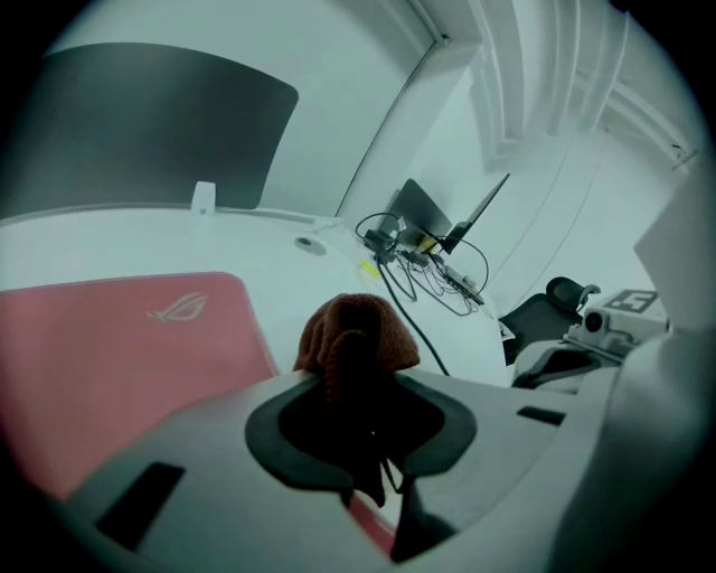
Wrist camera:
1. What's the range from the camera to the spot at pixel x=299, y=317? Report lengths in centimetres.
Approx. 18.1 cm.
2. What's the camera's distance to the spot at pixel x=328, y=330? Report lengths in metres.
Approx. 0.091 m.
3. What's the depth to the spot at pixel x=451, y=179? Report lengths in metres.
Approx. 0.817 m.
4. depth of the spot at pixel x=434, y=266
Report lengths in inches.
Approx. 30.4 in.
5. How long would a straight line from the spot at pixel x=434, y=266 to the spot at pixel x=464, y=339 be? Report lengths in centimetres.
Approx. 49.4 cm.
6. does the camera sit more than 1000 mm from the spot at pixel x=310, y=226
No.
